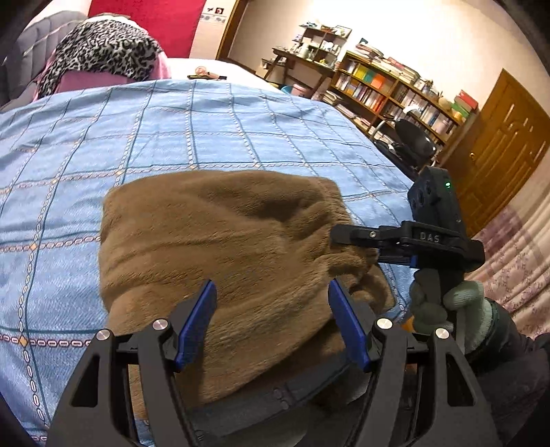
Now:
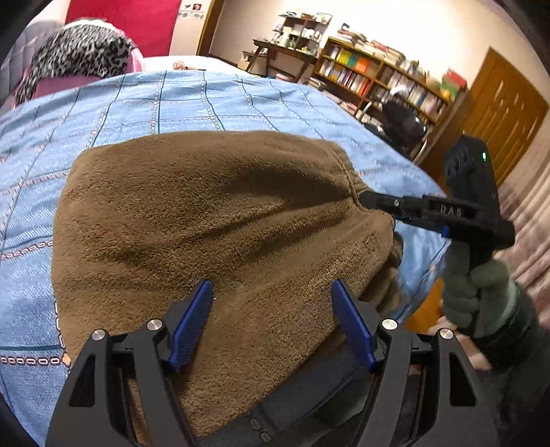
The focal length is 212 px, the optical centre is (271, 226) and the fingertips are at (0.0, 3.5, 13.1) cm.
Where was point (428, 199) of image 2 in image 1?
[409, 225]
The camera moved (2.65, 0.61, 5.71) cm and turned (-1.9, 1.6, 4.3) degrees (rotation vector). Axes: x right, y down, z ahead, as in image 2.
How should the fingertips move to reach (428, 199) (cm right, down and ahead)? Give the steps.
Same point in image 1: (409, 225)
Lens distortion: too large to triangulate
Depth ≈ 14.4 cm
Right of the camera ≈ 13.4 cm
Down from the camera ≈ -2.4 cm
Offset = (right, down, depth) − fingertips = (13.4, -2.4, 14.4) − (0.0, 3.5, 13.1) = (13.4, -5.9, 1.3) cm
Between the fingers? no
